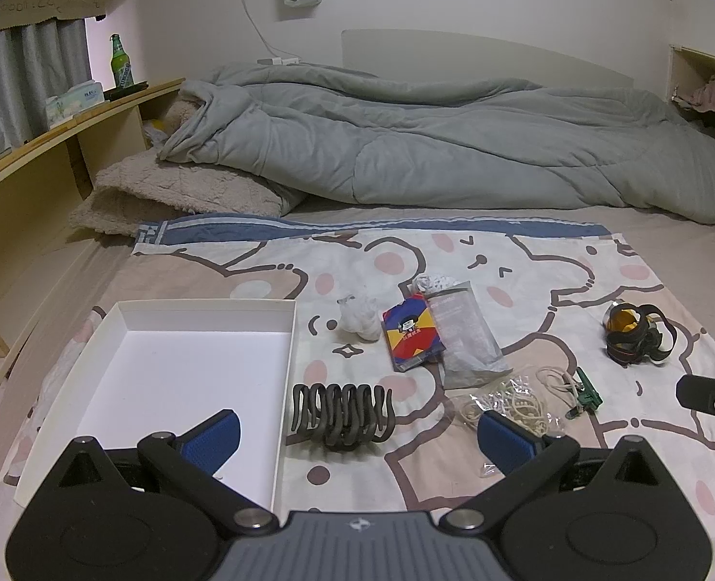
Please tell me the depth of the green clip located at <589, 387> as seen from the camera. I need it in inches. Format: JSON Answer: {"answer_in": 13.1}
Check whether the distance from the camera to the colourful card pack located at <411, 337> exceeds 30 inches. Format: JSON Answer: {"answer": false}
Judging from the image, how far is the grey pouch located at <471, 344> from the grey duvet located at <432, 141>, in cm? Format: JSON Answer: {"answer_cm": 54.5}
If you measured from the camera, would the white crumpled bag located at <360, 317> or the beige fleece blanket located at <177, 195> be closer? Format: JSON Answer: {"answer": "white crumpled bag"}
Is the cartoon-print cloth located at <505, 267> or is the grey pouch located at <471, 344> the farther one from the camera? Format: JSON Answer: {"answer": "cartoon-print cloth"}
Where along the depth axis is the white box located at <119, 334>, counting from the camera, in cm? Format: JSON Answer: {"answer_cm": 43.4}
